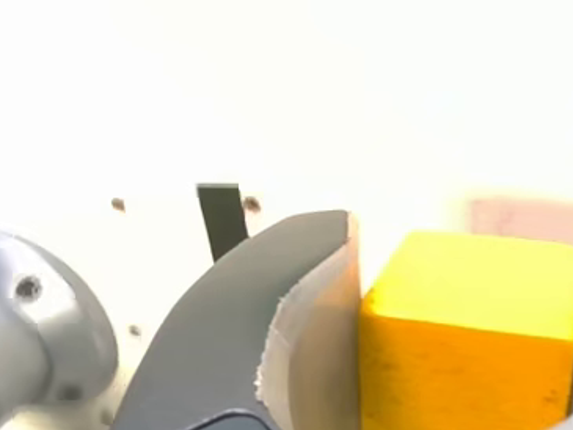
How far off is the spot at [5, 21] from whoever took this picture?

26.2 centimetres

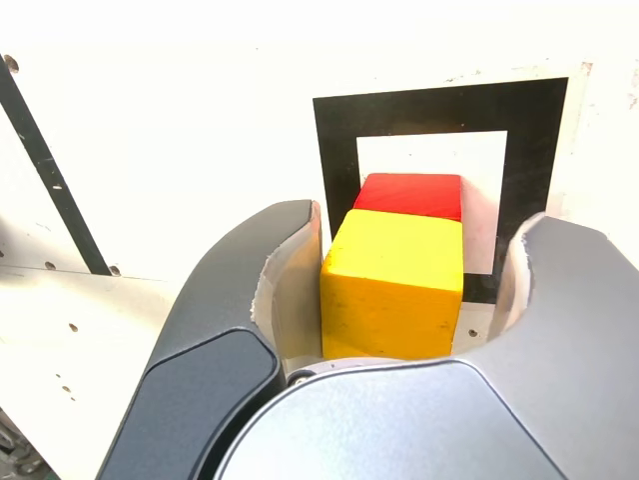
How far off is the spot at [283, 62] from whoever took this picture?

16.6 centimetres

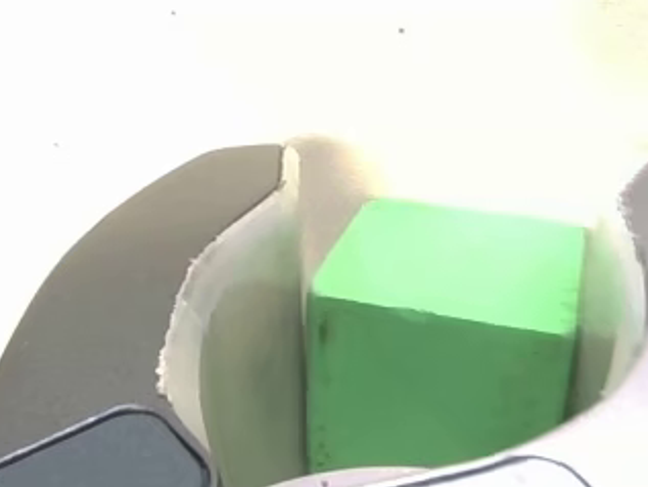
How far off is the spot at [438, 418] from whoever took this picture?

11.5 centimetres

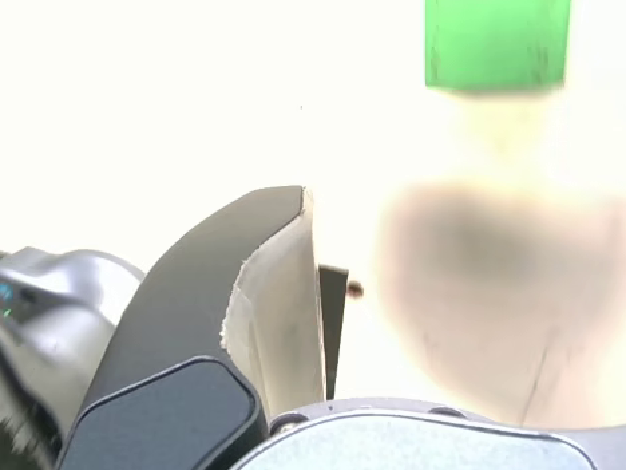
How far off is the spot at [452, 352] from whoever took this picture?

24.2 centimetres

